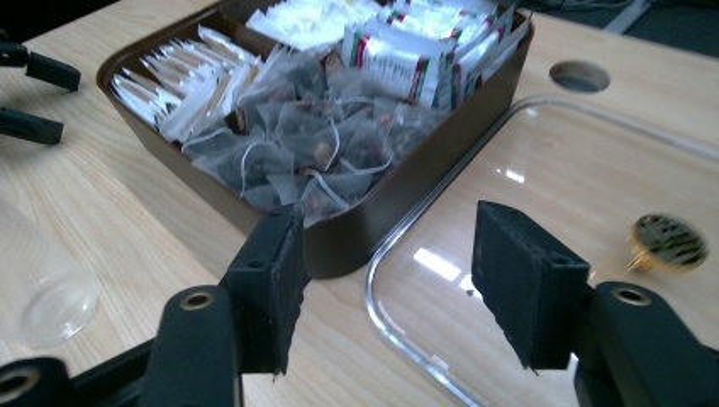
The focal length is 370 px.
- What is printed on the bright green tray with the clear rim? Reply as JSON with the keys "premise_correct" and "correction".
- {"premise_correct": false, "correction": "The tray with the clear rim is see-through, not bright green, and no printing can be seen on it."}
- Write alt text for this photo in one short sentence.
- Black gripper fingers reach toward a divided container of mesh pouches and small packets, beside a clear tray holding a round gold-coloured item.
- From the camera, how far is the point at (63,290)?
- 23.0 centimetres.
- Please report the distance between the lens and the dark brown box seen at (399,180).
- 20.0 centimetres.
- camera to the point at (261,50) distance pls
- 32.2 centimetres.
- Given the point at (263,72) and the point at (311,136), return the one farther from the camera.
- The point at (263,72).
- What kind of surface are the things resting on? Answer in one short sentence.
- They are on a light wood-grain tabletop.
